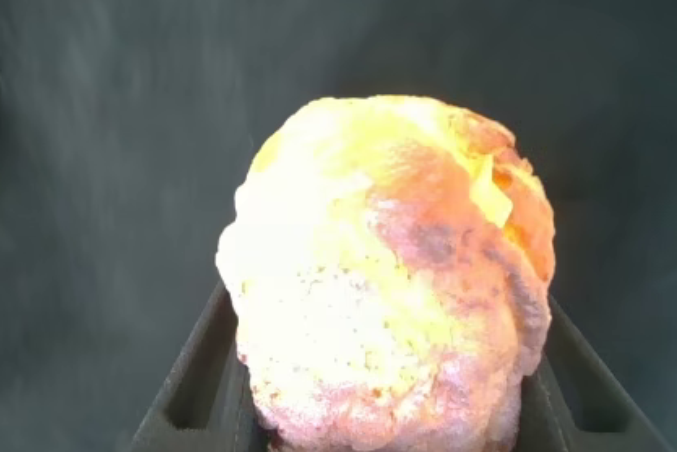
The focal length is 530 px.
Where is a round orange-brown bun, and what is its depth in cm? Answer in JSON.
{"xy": [383, 291], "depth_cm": 7.6}
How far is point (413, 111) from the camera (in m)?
0.09
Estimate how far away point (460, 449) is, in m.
0.08
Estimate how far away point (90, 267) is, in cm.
16.5
